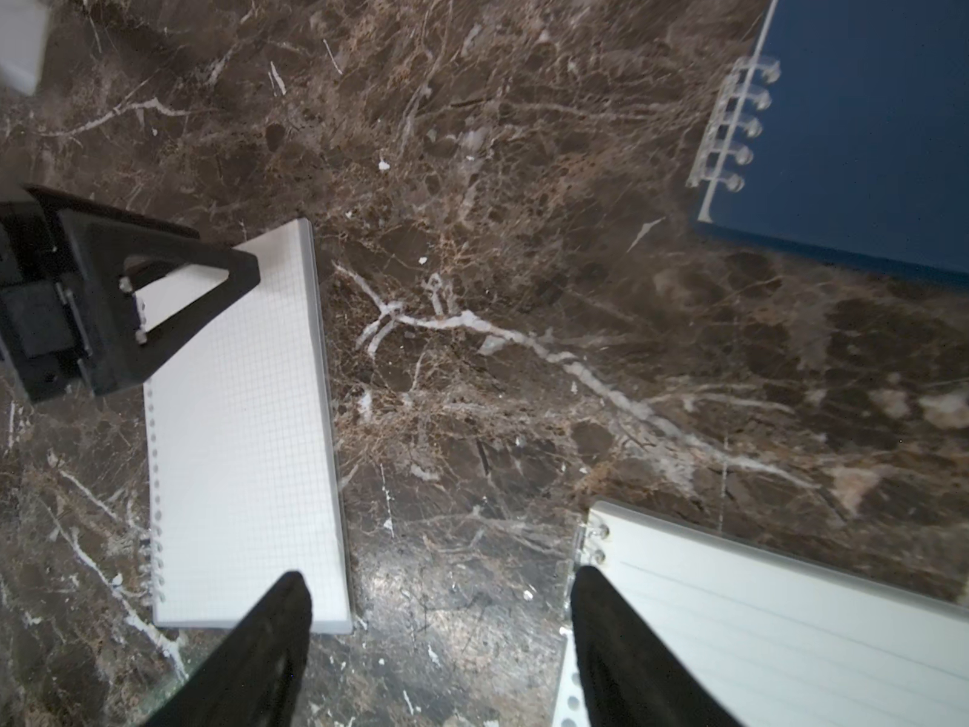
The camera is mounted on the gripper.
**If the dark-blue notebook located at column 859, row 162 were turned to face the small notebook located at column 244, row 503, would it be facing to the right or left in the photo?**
Left

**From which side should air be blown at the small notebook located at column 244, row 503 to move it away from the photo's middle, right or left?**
Right

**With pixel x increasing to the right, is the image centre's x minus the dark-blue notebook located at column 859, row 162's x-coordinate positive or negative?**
Negative

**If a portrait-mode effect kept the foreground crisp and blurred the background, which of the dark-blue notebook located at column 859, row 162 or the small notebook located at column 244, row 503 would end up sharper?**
The dark-blue notebook

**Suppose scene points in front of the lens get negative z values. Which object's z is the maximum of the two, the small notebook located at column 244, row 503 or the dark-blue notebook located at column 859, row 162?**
The dark-blue notebook

